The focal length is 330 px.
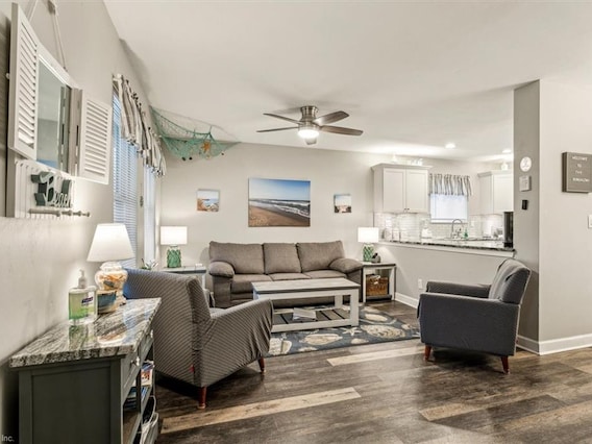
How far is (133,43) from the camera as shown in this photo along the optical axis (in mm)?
2635

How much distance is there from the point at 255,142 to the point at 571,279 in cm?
467

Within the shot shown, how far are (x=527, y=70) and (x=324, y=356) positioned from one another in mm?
3202

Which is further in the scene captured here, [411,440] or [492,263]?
[492,263]

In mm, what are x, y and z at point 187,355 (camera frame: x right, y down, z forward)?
(-740, 916, 2286)

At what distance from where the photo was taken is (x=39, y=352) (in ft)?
3.86

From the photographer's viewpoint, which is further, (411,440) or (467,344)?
(467,344)

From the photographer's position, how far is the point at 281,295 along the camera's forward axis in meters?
3.73

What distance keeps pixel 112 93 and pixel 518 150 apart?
3737 millimetres

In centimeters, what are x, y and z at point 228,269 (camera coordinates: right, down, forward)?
(-94, 67, 470)

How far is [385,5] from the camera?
207 cm

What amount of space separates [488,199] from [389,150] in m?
2.52

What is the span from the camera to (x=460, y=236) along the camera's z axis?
6518mm

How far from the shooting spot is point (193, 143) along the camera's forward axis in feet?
16.5

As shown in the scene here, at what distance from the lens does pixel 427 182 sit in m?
6.29

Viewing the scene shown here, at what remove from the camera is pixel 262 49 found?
2658mm

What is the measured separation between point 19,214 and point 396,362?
2.85 metres

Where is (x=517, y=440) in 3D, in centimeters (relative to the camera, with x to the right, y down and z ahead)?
(128, 126, 184)

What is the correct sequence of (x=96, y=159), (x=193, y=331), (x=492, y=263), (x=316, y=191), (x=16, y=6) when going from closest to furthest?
(x=16, y=6), (x=96, y=159), (x=193, y=331), (x=492, y=263), (x=316, y=191)

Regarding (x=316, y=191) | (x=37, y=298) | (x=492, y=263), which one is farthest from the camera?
(x=316, y=191)

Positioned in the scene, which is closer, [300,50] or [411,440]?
[411,440]

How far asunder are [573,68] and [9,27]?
3.88 metres

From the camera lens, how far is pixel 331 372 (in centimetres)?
274
